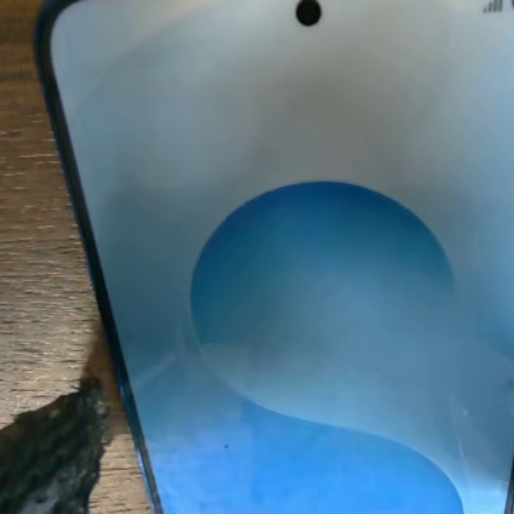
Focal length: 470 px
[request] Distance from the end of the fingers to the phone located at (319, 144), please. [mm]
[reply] 57 mm from the fingertips.
